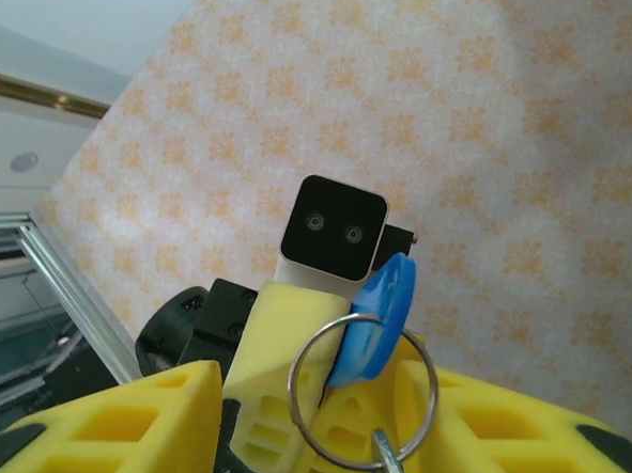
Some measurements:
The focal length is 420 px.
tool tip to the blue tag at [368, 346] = 30 mm
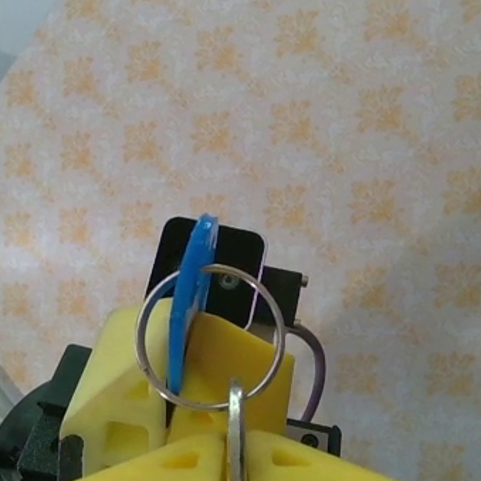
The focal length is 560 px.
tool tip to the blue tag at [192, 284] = 30 mm
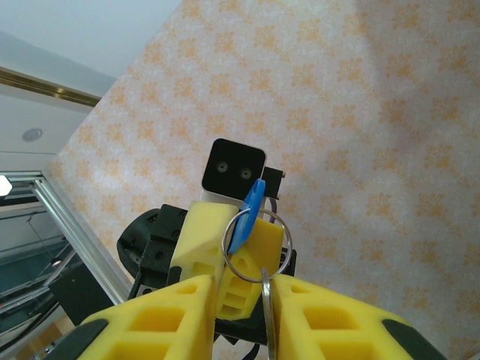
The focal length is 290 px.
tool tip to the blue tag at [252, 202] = 27 mm
